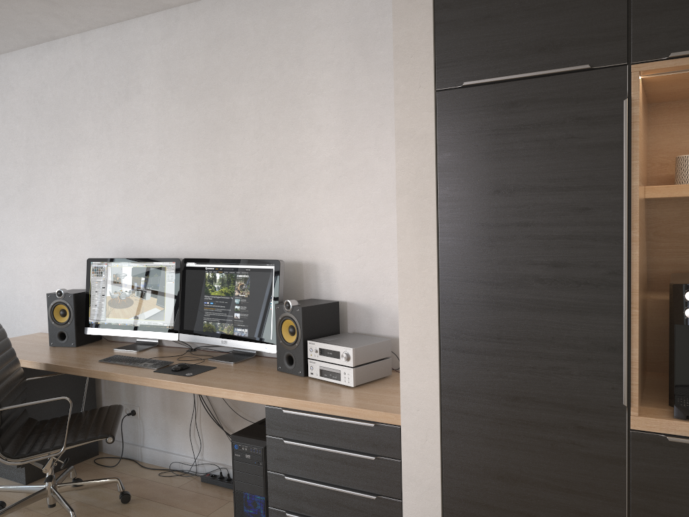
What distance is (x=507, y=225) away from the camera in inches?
76.9

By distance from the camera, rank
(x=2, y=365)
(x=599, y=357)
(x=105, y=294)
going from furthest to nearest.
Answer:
(x=105, y=294)
(x=2, y=365)
(x=599, y=357)

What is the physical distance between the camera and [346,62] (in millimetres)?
2870

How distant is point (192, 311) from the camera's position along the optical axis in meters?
3.28

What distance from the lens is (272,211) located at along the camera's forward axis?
314 cm

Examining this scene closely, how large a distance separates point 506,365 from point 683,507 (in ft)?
2.09

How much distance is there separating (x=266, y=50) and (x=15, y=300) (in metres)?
2.68

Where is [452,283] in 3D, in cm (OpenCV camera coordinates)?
(37, 9, 206)

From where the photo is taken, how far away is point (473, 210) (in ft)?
6.58

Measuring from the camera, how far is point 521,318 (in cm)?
195

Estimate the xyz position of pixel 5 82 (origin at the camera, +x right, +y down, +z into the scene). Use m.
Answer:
(-2.38, -1.23, 4.19)

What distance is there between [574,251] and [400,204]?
61 cm

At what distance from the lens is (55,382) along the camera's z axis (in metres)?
3.59

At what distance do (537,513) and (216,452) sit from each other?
2.04 m

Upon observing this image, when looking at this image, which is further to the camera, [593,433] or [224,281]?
[224,281]

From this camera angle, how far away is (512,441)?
199 centimetres

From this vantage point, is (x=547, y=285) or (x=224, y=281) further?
(x=224, y=281)

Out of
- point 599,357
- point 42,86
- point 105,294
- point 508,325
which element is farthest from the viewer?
point 42,86

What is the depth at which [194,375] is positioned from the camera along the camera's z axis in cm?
284

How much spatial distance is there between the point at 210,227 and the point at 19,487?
165cm

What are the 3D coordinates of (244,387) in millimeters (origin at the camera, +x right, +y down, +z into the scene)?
(-438, 564, 2613)

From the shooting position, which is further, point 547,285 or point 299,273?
point 299,273

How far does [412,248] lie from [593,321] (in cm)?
64
